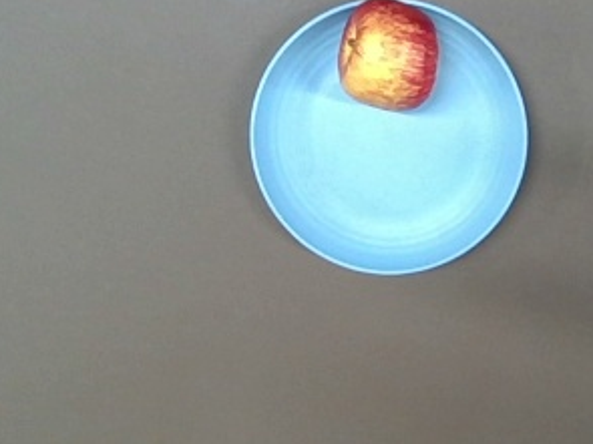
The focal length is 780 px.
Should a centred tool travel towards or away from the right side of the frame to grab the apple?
towards
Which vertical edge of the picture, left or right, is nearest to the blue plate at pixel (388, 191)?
right
